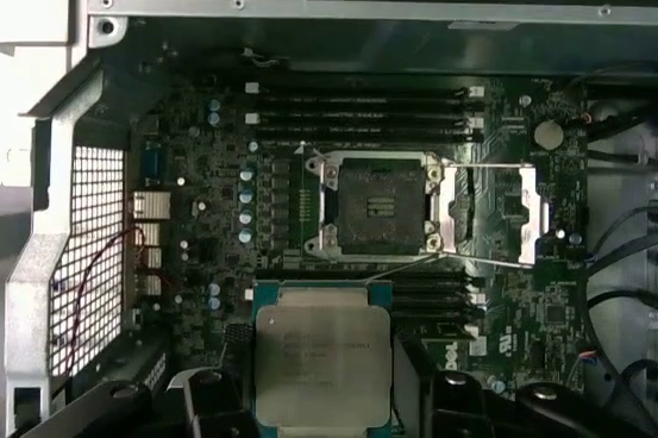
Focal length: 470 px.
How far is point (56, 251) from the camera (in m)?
0.18
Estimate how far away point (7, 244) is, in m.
0.31
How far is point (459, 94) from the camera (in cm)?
32.0
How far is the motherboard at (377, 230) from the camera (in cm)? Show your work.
Actual size ≈ 30.0 cm
Opposite edges: (137, 222), (585, 238)
Size in pixels = √((585 - 137)² + (238 - 222)²) = 448 px
Depth = focal length × actual size / size in pixels = 470 × 30.0 / 448 = 31.5 cm
